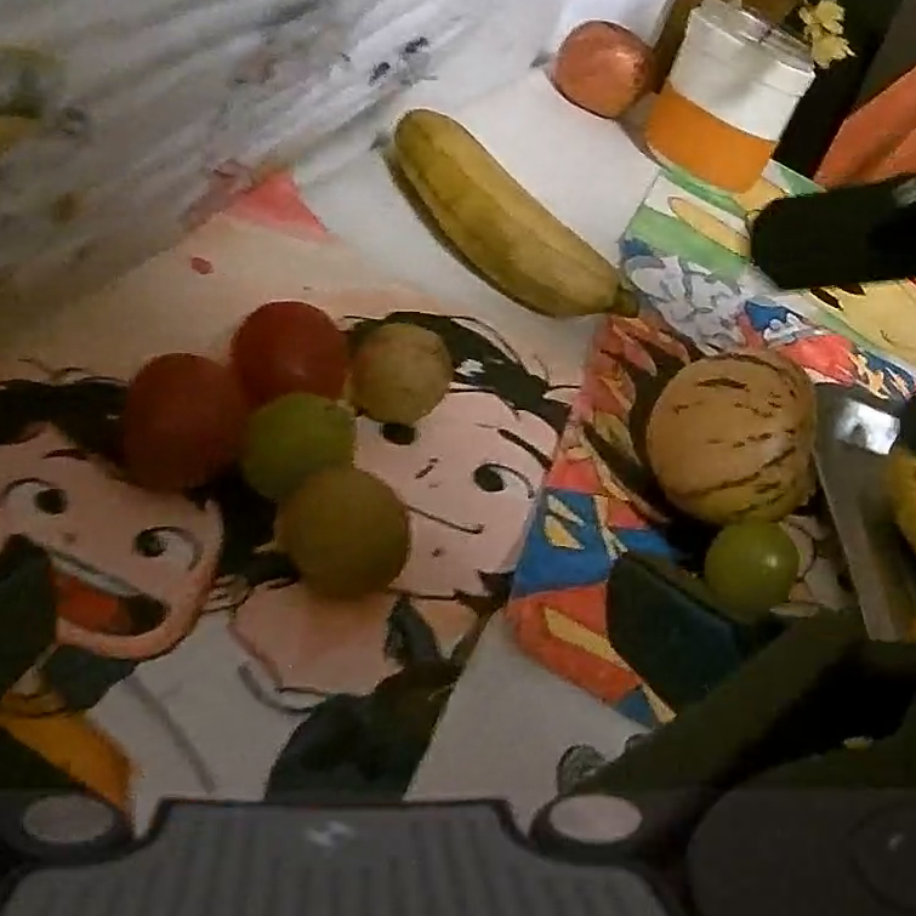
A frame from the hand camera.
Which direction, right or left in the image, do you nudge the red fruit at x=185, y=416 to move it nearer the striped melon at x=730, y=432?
right
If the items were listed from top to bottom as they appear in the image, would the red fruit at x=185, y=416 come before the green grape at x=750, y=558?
yes
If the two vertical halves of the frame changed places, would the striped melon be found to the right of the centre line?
no
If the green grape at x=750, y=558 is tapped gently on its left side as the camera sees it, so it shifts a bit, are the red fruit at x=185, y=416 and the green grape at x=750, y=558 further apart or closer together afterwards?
further apart
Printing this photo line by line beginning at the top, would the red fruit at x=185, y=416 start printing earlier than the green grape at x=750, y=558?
yes
